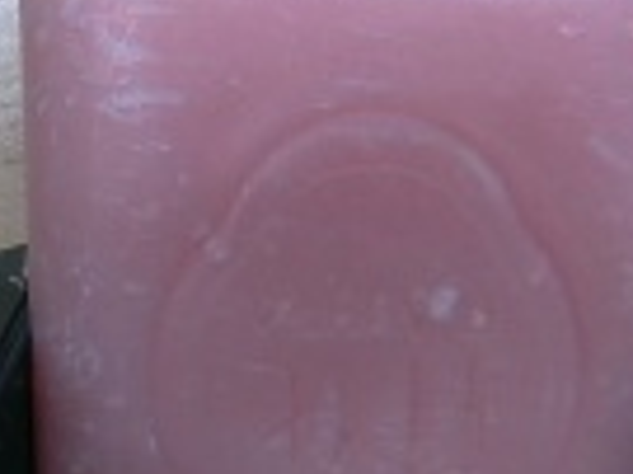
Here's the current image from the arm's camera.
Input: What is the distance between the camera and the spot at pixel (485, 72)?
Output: Roughly 0.071 m.
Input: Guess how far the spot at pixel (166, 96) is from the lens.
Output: Somewhere near 0.070 m.
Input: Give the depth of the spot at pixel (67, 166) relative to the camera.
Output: 0.071 m, roughly.
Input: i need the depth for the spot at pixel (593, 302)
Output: Around 0.074 m.
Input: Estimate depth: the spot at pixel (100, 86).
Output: 0.070 m or so.
